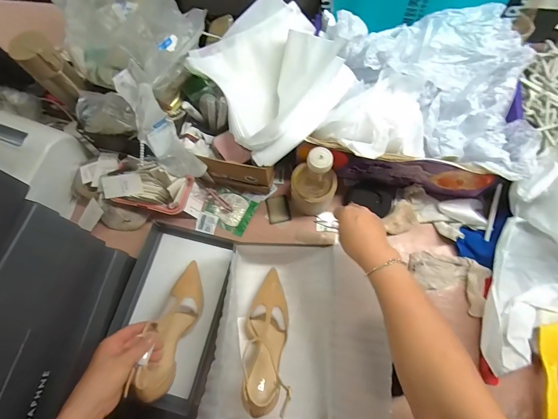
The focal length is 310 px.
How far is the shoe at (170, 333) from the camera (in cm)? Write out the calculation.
Opposite edges: (196, 263), (139, 400)
Physical span across the view ≈ 25.7 cm
Span in the image = √((196 - 139)² + (400 - 263)²) = 148 px
Distance from the camera = focal length · physical span / span in the image = 310 · 25.7 / 148 = 53.8 cm
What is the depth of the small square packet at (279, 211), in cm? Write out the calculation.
Opposite edges: (275, 195), (280, 222)
Physical span across the view ≈ 6.0 cm
Span in the image = √((280 - 275)² + (222 - 195)²) = 27 px
Distance from the camera = focal length · physical span / span in the image = 310 · 6.0 / 27 = 68.9 cm
